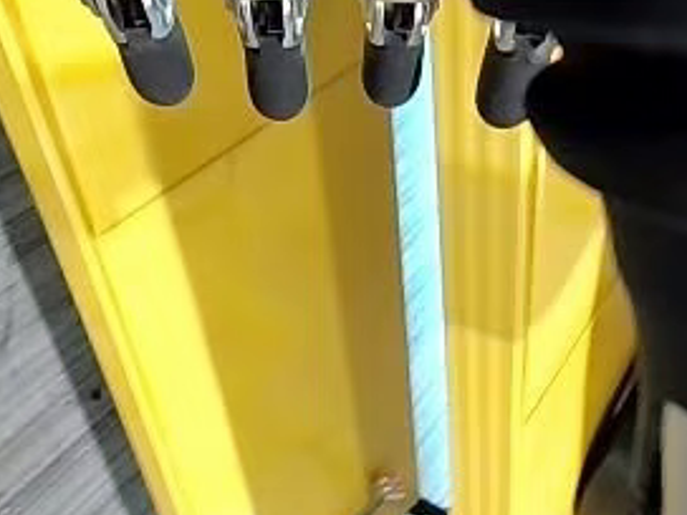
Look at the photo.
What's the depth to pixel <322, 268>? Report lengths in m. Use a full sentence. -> In this image, the depth of pixel <322, 268> is roughly 0.839 metres.
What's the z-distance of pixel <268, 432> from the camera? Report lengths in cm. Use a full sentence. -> The camera sees pixel <268, 432> at a depth of 82.3 centimetres.
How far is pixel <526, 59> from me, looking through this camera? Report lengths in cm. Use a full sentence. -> Measured from the camera, pixel <526, 59> is 16.7 centimetres away.
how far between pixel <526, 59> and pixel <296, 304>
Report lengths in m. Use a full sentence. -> distance from pixel <526, 59> to pixel <296, 304> is roughly 0.659 metres
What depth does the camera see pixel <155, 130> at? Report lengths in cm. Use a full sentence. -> The camera is separated from pixel <155, 130> by 61.6 centimetres.
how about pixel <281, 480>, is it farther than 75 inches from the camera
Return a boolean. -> false
